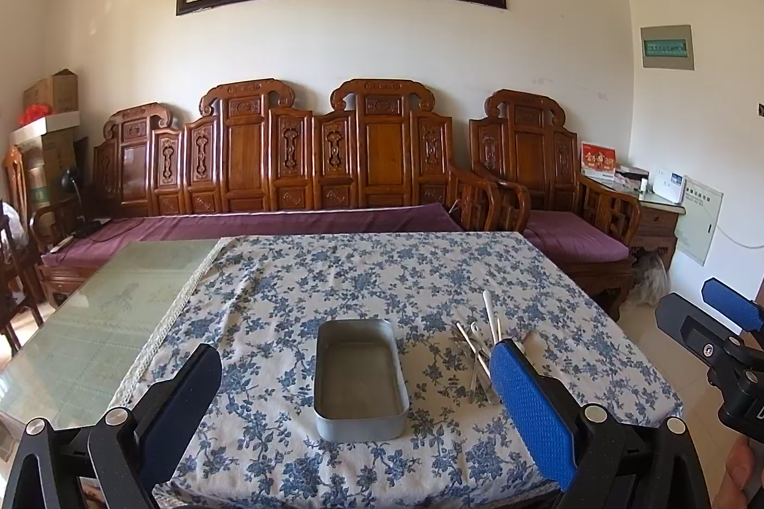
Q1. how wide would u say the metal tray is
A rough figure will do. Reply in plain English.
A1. I'd say 0.14 meters.

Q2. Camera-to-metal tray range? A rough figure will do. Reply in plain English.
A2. About 0.47 meters.

